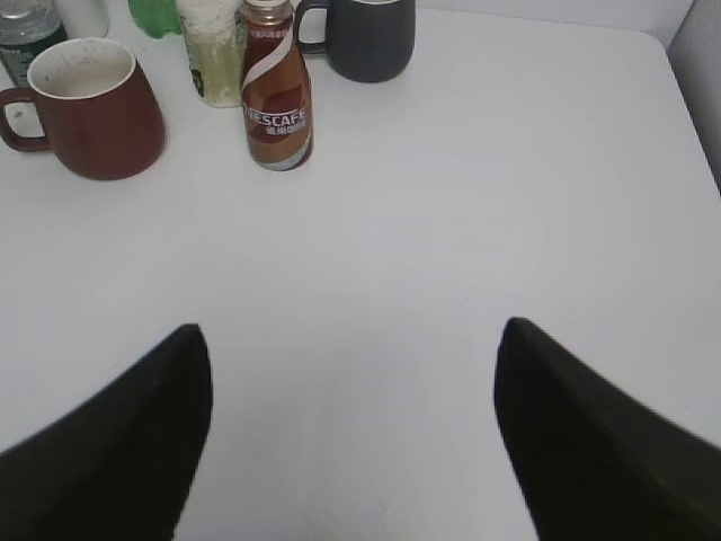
> Describe the bottle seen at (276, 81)'s position with the gripper's fingertips as the reference point: three values x, y, z in centimetres, camera axes x right, y down, z forward.
(-6.2, -14.9, 28.5)
> position of the cup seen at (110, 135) wrt camera, x right, y down, z forward, units centimetres?
(-19.0, -8.6, 42.0)
